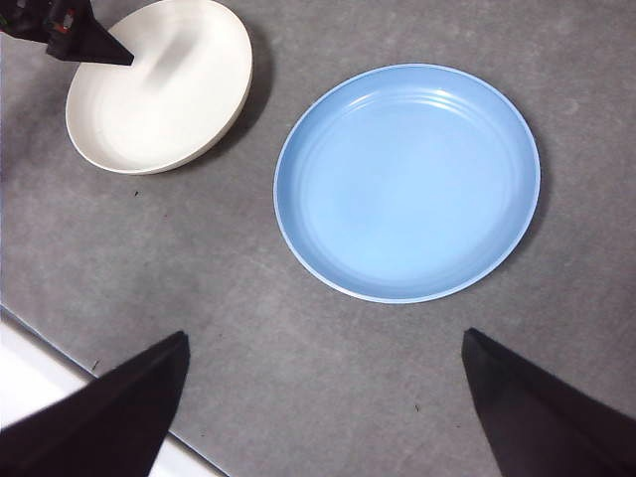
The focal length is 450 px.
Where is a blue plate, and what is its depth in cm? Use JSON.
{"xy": [407, 179], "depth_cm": 36.1}
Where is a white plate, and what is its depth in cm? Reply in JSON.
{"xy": [146, 116], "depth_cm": 44.2}
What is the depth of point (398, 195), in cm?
35.9
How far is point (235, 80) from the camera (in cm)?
43.3
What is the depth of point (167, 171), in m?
0.429
